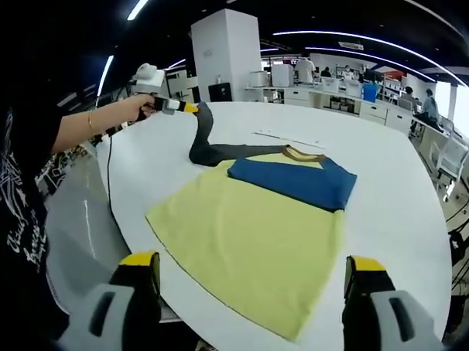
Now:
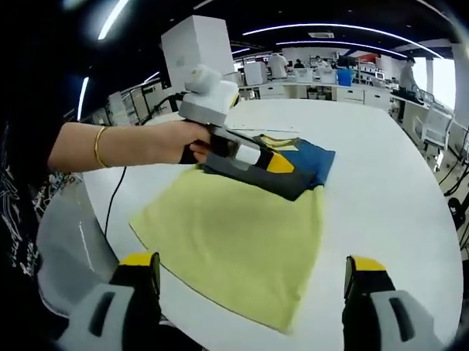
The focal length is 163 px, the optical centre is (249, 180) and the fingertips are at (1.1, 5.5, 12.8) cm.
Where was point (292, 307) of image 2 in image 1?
[302, 320]
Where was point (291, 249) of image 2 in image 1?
[306, 266]
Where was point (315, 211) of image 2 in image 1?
[333, 234]
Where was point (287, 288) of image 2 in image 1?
[298, 302]
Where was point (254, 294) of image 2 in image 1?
[267, 303]
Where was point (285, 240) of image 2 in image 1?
[302, 257]
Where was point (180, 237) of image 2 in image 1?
[199, 239]
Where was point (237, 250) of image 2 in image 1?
[255, 260]
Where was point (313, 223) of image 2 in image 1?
[329, 245]
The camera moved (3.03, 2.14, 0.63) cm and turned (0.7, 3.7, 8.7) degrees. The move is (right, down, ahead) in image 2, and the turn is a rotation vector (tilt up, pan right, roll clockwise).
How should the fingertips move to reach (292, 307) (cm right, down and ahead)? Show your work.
Same point in image 1: (302, 320)
Lens distortion: too large to triangulate
Depth ≈ 13.7 cm
Right of the camera ≈ 4.8 cm
Down from the camera ≈ 14.2 cm
From the fingertips = (right, down, depth) - fingertips = (4.8, 14.2, 13.7) - (1.1, 5.5, 12.8) = (3.7, 8.7, 0.9) cm
Is that point where the fingertips would close? no
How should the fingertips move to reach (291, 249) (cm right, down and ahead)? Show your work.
Same point in image 1: (306, 266)
Lens distortion: too large to triangulate
Depth ≈ 20.1 cm
Right of the camera ≈ 5.6 cm
Down from the camera ≈ 9.3 cm
From the fingertips = (right, down, depth) - fingertips = (5.6, 9.3, 20.1) - (1.1, 5.5, 12.8) = (4.5, 3.8, 7.3) cm
Is that point where the fingertips would close? no
